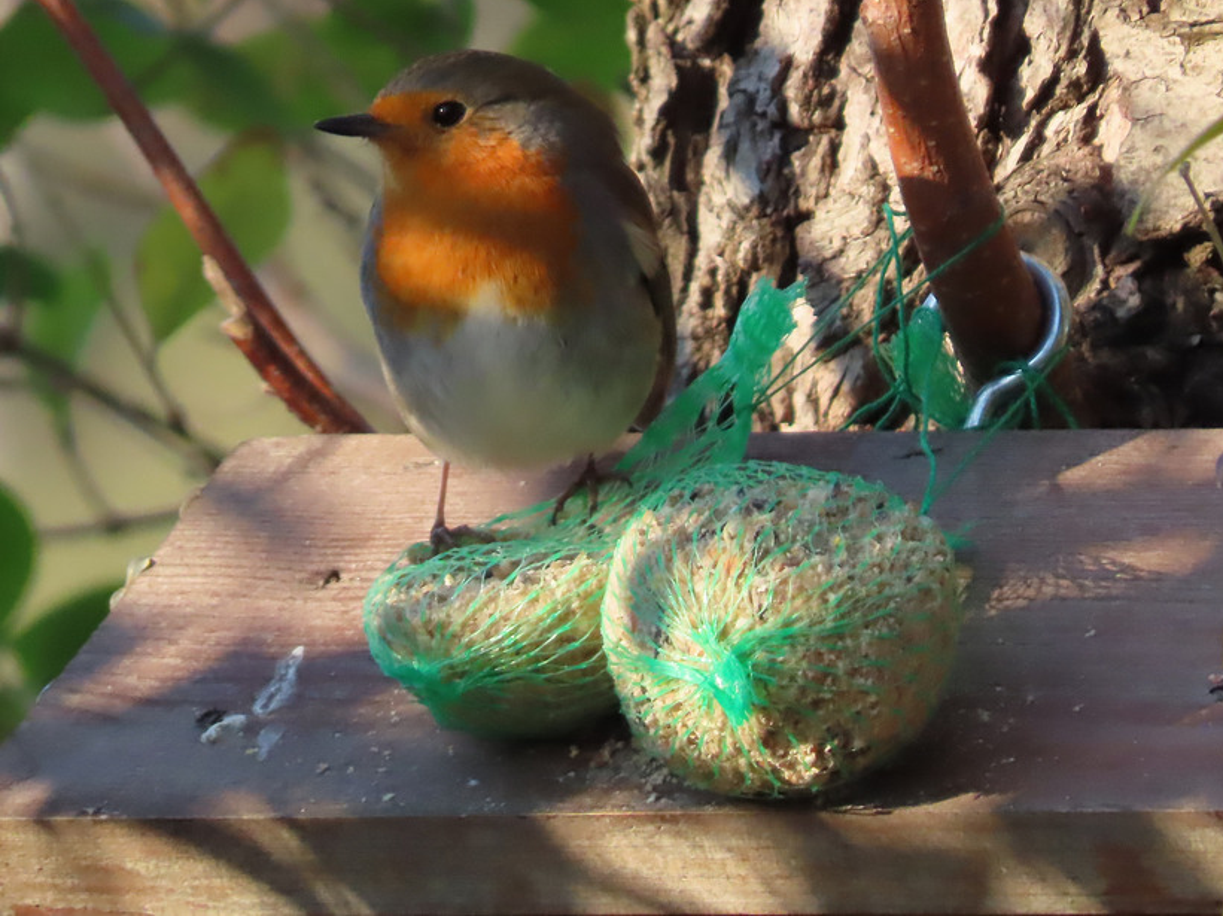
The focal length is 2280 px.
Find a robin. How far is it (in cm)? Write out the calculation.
Position in the image: (513, 270)
Edge pixels: (459, 51), (557, 516)
Span in pixels = sqrt((557 - 459)**2 + (516 - 51)**2) = 475 px
Physical span ~ 9.6 cm
Depth = focal length * physical span / span in pixels = 2280 * 9.6 / 475 = 46.1 cm
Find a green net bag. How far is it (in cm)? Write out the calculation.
Position in the image: (556, 577)
Edge pixels: (426, 706), (797, 286)
Span in pixels = sqrt((797 - 426)**2 + (706 - 286)**2) = 560 px
Physical span ~ 9.2 cm
Depth = focal length * physical span / span in pixels = 2280 * 9.2 / 560 = 37.5 cm
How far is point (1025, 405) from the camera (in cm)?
48.1
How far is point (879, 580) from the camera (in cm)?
34.6
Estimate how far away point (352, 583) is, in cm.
42.8
